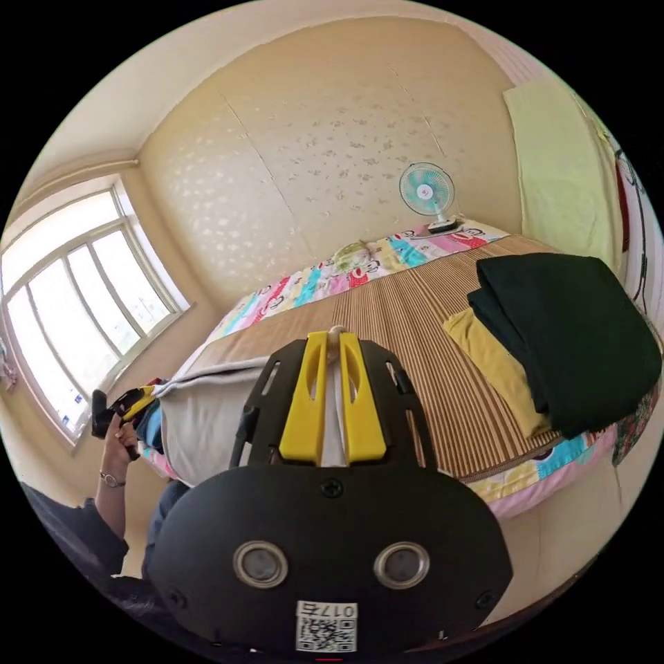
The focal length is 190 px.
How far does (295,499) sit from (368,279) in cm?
89.4

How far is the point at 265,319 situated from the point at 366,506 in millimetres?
1059

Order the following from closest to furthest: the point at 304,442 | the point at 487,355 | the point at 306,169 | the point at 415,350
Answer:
the point at 304,442, the point at 487,355, the point at 415,350, the point at 306,169

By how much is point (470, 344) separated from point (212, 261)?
2.07 metres

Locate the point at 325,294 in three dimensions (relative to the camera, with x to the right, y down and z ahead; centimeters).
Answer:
(-2.3, -21.9, 93.0)

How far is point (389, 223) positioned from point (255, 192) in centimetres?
106.8

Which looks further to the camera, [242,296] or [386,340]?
[242,296]

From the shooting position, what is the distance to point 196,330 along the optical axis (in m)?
1.63

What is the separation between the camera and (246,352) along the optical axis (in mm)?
811

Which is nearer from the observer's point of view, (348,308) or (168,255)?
(348,308)

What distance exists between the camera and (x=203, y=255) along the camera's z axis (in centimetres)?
156.7

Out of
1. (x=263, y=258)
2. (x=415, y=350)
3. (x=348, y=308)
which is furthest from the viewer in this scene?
(x=263, y=258)

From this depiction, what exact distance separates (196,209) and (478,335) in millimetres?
2158

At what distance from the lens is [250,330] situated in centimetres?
100.1

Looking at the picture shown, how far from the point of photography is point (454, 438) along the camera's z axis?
24.1cm

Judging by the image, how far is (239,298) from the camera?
1.81m

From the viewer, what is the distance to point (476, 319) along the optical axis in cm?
34.4

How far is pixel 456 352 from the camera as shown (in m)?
0.36

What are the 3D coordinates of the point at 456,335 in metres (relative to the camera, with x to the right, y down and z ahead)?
(0.274, -0.010, 0.370)

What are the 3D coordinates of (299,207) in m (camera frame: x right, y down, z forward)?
(-0.229, -0.999, 1.252)

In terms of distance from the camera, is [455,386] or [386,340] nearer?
[455,386]

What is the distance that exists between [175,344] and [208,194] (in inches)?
53.77

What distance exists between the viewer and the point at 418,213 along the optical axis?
1.03m
